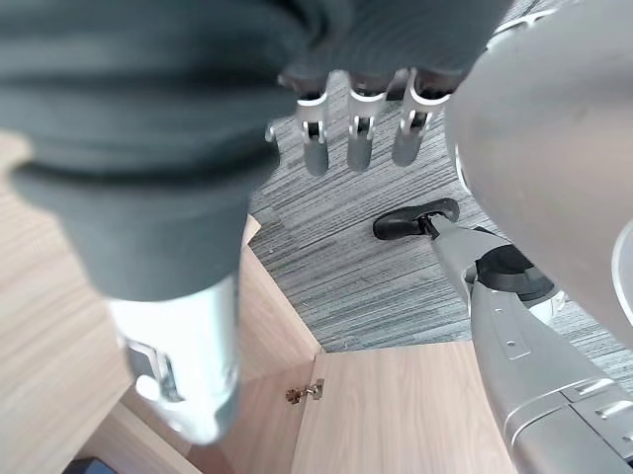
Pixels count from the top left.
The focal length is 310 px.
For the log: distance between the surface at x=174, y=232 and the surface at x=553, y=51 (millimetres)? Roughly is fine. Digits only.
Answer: 222
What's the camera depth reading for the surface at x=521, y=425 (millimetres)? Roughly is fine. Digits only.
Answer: 225
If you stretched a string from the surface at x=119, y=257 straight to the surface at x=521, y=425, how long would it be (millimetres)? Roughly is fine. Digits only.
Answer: 282
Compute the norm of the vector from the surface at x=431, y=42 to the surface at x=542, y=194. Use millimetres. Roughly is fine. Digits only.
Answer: 148
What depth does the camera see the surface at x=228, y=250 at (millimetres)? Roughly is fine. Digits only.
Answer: 75
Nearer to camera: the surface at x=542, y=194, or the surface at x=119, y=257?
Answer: surface at x=119, y=257
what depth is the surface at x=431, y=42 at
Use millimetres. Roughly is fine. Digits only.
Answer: 63
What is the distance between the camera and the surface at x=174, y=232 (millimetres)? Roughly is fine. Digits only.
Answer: 63
